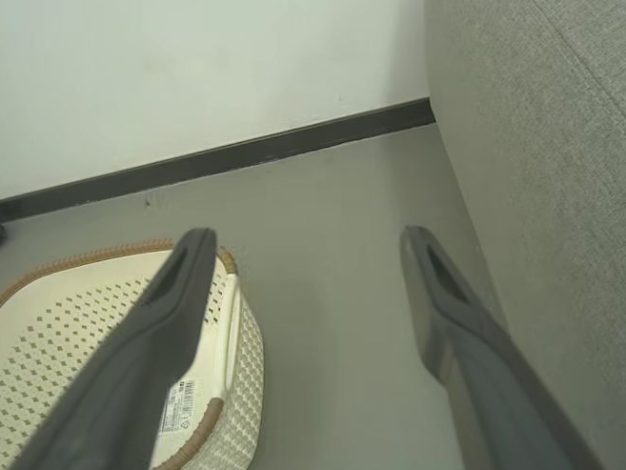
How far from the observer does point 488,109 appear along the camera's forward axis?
0.302 m

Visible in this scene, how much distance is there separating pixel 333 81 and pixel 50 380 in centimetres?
50.9

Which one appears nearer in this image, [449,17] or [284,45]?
[449,17]

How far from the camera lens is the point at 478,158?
34.4 cm

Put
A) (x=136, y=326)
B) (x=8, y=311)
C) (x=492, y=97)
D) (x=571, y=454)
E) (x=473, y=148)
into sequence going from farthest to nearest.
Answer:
(x=8, y=311) > (x=473, y=148) > (x=492, y=97) > (x=136, y=326) > (x=571, y=454)

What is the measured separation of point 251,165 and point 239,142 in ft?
0.146

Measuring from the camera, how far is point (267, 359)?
53.1 cm

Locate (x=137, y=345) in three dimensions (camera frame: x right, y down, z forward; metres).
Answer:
(-0.029, 0.018, 0.078)

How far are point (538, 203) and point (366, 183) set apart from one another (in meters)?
0.411

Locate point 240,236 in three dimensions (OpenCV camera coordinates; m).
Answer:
(-0.100, 0.003, 0.657)

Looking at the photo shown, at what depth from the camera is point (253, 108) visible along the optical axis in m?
0.670

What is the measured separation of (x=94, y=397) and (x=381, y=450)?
420 millimetres

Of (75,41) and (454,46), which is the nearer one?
(454,46)

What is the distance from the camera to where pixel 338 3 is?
1.816ft

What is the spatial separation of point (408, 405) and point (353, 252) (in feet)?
0.654

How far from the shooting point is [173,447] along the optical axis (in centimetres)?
48.5

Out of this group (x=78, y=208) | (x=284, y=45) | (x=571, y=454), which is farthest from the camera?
(x=78, y=208)

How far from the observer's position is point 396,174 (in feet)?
2.098

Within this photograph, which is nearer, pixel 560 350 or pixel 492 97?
pixel 560 350

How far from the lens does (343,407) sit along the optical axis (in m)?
0.472

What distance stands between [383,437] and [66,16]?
603 mm

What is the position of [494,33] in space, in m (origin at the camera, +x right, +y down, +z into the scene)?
(0.115, -0.127, 0.290)

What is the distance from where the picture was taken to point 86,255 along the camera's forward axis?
0.498 metres
